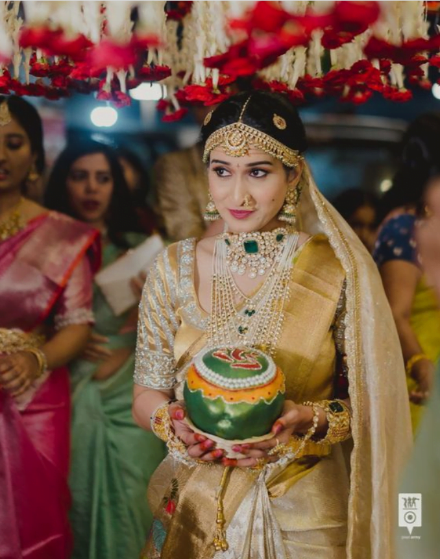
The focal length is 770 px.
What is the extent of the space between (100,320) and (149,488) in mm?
954

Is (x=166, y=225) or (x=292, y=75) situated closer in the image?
(x=292, y=75)

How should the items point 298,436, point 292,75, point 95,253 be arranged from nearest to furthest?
point 298,436
point 292,75
point 95,253

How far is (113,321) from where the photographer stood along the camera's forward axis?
3.04 meters

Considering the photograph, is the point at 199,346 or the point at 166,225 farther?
the point at 166,225

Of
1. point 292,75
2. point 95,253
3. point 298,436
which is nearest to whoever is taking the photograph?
point 298,436

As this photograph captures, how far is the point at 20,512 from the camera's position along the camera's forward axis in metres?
2.58

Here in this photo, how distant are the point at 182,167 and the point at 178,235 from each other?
0.29m

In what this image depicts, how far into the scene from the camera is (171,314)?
2119mm

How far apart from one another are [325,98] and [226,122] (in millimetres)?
1271

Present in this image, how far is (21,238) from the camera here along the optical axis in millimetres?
2734

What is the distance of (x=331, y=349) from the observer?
2041mm

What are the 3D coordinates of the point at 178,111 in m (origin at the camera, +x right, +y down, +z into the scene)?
(-0.14, -0.55, 2.50)

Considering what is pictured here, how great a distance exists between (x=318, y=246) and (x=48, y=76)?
3.37 feet

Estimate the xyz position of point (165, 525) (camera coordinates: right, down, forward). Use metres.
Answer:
(-0.15, 0.68, 2.12)

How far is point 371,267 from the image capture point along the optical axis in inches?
79.3

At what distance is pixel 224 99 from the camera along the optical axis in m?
2.15

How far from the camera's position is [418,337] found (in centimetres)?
288

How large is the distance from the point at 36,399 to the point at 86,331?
0.30m

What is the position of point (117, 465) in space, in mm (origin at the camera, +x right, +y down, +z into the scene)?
(-395, 721, 2957)

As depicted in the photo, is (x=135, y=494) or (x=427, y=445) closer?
(x=427, y=445)

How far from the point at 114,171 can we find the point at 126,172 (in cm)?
6

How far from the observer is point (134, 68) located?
8.27ft
